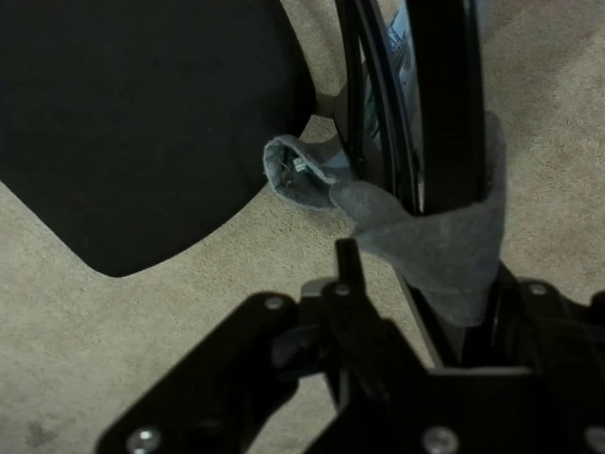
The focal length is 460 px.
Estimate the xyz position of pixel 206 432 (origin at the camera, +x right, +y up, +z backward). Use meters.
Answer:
(-0.017, -0.037, -0.083)

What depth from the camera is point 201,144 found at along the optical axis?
567mm

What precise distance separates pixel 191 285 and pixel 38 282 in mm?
446

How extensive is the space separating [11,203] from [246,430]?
1.367 metres

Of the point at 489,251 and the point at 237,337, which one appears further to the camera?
the point at 489,251

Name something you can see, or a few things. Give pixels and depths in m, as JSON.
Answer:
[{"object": "dark top rail", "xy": [450, 107], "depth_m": 0.133}, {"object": "chair seat", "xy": [131, 127], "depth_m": 0.564}, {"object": "strap", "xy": [442, 249], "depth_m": 0.137}]

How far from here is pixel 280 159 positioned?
43.9 centimetres

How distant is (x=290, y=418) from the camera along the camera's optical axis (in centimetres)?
148.9

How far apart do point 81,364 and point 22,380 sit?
0.792 feet

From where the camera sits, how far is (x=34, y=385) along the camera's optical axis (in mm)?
1568

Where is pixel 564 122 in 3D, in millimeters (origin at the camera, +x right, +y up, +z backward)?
(556, 222, -952)

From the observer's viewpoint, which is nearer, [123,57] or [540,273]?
[123,57]

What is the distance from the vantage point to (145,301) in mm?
1338

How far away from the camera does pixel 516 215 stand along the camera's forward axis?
1.066 meters

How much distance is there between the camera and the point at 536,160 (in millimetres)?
998

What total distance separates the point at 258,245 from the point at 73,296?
0.587 meters

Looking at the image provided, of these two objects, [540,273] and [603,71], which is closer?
[603,71]

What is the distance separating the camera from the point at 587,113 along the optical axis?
93.5cm
